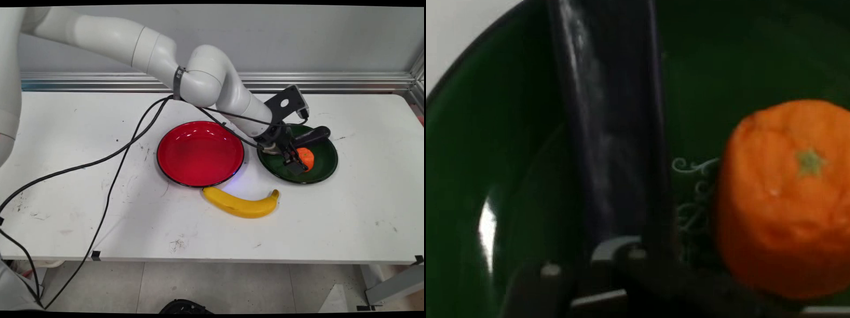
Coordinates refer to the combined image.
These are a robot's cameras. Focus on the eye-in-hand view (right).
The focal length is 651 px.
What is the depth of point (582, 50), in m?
0.215
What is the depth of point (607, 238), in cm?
20.5
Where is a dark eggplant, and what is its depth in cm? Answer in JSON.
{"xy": [606, 88], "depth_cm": 21.4}
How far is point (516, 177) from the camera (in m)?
0.248
